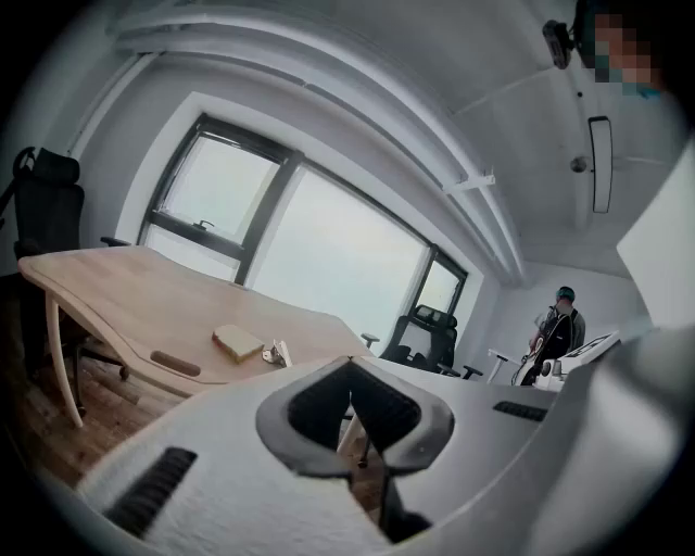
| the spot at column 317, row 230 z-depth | 136 centimetres |
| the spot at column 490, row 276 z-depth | 210 centimetres |
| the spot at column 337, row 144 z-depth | 94 centimetres |
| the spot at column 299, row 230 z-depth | 130 centimetres |
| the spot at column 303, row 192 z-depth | 126 centimetres |
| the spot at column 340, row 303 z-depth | 156 centimetres |
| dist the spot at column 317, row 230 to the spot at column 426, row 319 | 134 centimetres |
